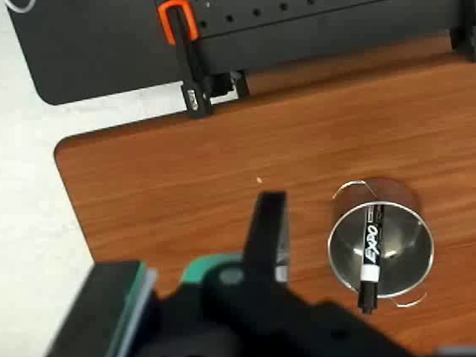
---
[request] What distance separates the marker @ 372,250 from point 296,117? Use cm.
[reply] roughly 14.4 centimeters
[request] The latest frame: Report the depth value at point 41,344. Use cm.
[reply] roughly 173.3 centimeters
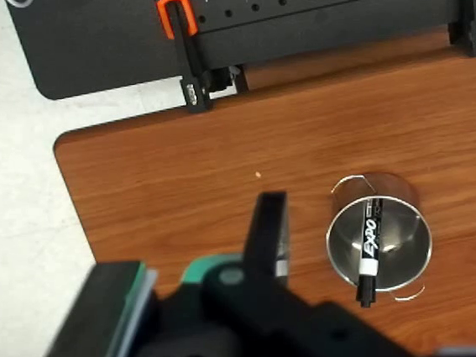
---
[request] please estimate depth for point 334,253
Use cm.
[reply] roughly 56.8 centimeters
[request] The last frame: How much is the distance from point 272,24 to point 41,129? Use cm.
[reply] roughly 105.3 centimeters
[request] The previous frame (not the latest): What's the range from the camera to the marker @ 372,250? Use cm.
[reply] roughly 56.1 centimeters
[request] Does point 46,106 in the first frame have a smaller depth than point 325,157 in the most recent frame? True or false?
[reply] false
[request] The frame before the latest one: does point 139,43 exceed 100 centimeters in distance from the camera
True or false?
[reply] false
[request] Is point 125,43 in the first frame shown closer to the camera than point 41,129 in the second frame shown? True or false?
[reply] true
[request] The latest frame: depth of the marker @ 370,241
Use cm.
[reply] roughly 56.3 centimeters
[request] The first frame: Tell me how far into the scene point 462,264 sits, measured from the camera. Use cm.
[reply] roughly 61.5 centimeters
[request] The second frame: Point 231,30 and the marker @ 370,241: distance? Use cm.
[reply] roughly 23.6 centimeters
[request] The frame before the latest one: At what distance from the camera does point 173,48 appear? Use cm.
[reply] roughly 59.9 centimeters
